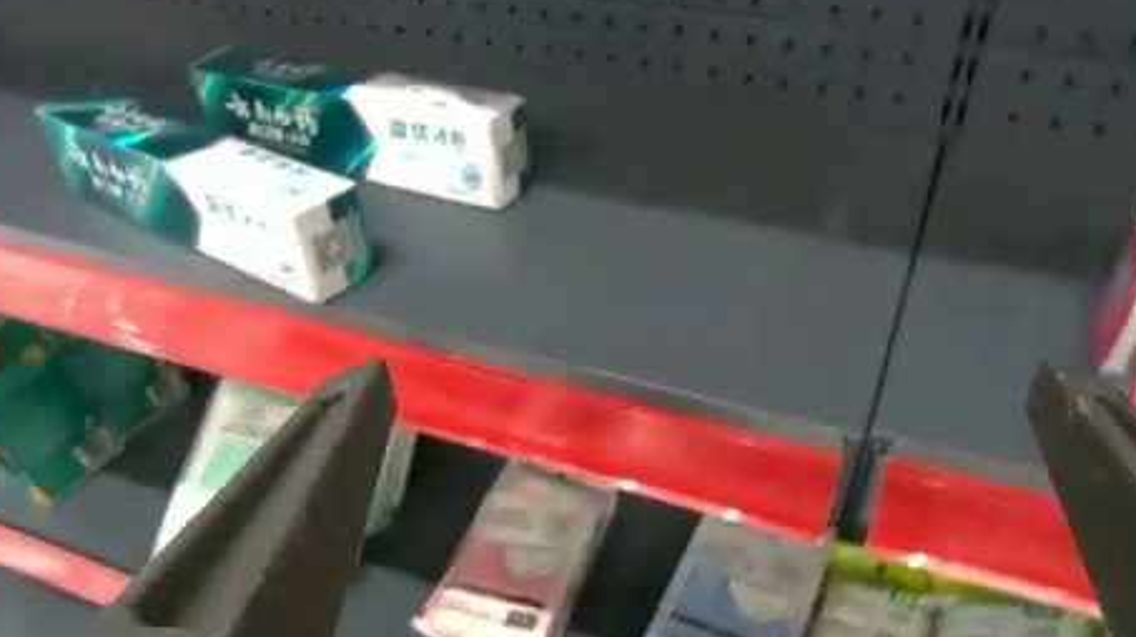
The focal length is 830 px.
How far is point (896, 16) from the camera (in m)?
0.487
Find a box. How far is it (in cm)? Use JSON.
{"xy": [209, 189], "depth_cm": 38.5}
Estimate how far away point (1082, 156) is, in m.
0.487
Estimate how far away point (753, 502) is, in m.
0.319
